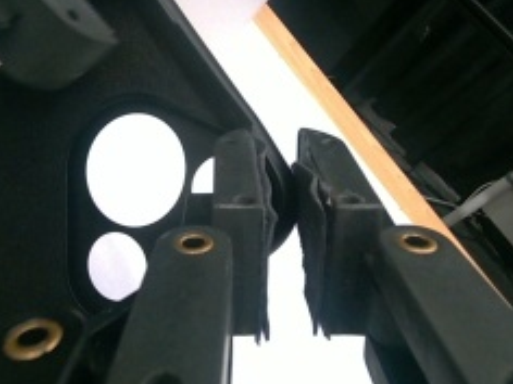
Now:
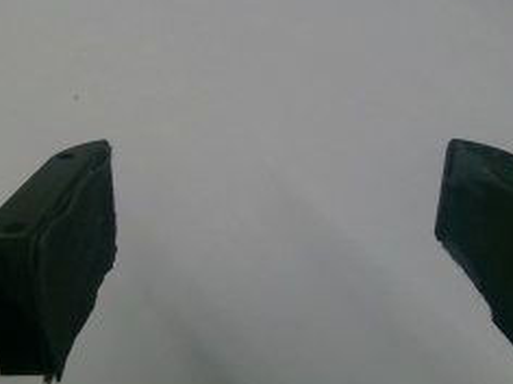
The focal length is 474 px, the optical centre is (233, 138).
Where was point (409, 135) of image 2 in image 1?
out of view
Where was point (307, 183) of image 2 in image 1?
out of view
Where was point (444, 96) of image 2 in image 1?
out of view
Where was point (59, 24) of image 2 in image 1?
hidden
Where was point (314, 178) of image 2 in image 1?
out of view
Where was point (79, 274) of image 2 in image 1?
on the gripper
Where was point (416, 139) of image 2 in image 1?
out of view
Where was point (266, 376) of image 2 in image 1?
out of view
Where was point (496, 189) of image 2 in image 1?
on the gripper
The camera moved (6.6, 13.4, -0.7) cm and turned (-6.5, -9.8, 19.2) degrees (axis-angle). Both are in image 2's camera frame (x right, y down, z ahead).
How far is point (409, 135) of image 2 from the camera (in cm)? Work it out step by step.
Match in image 1: out of view, so can't triangulate
Depth ≈ 22.5 cm
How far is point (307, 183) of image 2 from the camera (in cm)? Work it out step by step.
Match in image 1: out of view, so can't triangulate
Depth ≈ 19.2 cm
